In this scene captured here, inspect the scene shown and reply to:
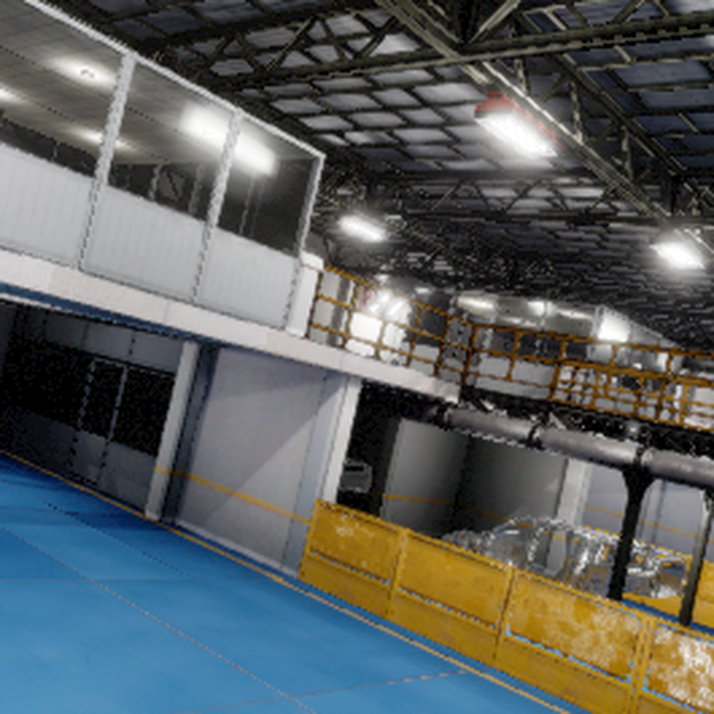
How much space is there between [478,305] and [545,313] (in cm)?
226

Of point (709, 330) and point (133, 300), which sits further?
point (709, 330)

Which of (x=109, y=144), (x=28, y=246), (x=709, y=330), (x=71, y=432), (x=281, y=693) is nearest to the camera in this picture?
(x=281, y=693)

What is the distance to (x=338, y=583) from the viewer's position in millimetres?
14956

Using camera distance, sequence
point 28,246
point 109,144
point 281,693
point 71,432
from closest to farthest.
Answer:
point 281,693 → point 28,246 → point 109,144 → point 71,432

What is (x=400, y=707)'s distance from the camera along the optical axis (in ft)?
33.4

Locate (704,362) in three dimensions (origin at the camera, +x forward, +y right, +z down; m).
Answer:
(39.21, 14.84, 0.22)

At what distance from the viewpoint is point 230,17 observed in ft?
47.2

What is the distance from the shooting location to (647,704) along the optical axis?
11620 mm

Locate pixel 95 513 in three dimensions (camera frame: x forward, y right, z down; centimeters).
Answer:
(1678, -528, 312)

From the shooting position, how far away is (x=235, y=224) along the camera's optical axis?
28.7m

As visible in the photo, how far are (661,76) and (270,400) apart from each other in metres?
8.68

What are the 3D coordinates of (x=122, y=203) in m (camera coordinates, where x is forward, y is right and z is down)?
(11.37, -3.21, -2.08)

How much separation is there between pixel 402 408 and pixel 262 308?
18.5 ft

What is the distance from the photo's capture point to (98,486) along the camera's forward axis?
19356mm

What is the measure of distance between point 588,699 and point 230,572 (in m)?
5.99

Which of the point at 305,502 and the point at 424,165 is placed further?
the point at 424,165

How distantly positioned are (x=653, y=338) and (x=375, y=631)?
16079 mm

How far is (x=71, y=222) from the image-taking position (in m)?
10.8

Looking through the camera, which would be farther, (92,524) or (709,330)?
(709,330)

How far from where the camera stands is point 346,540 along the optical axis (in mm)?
15029

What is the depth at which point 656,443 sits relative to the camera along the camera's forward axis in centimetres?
1570

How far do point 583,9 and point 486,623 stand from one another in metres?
8.83
